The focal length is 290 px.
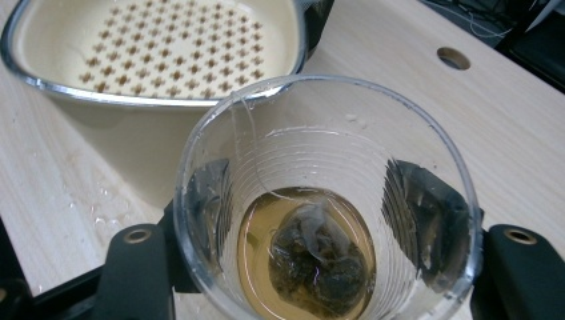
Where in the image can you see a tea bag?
[317,256]

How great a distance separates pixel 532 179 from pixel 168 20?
1.261ft

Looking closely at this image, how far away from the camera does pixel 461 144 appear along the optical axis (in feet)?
1.049

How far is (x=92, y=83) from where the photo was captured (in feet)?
0.508

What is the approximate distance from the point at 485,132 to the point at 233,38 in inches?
12.28

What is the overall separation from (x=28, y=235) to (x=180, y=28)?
6.98 inches

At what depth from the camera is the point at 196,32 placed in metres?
0.190

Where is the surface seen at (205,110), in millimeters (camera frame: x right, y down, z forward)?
(-27, -18, 105)

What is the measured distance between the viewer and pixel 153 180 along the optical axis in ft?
0.607

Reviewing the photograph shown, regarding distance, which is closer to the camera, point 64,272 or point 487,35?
point 64,272

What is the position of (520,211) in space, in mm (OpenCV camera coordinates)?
(238, 50, 285)

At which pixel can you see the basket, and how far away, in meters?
(160, 46), 0.178 meters

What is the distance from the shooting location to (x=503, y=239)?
0.066 meters

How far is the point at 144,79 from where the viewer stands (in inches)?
6.36

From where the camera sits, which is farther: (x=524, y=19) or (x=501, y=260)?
(x=524, y=19)

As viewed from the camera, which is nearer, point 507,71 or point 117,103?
point 117,103

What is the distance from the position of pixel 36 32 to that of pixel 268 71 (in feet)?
0.393

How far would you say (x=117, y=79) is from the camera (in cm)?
16.0

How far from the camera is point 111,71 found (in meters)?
0.163
